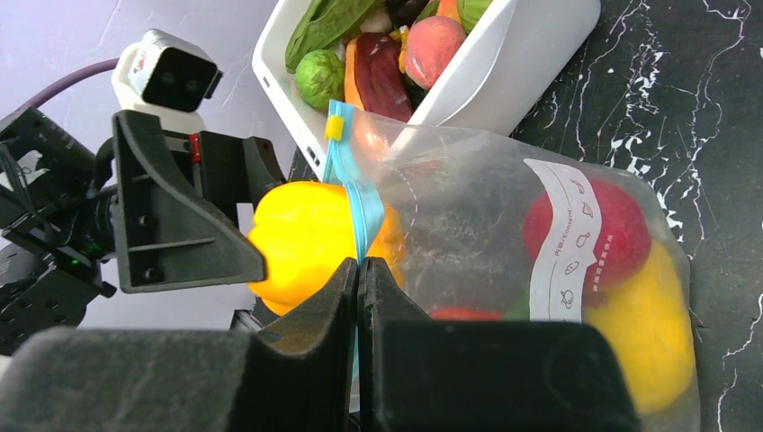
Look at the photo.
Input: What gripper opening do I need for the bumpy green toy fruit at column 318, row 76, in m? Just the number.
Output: 0.061
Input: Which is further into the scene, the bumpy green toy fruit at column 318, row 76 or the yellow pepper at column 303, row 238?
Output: bumpy green toy fruit
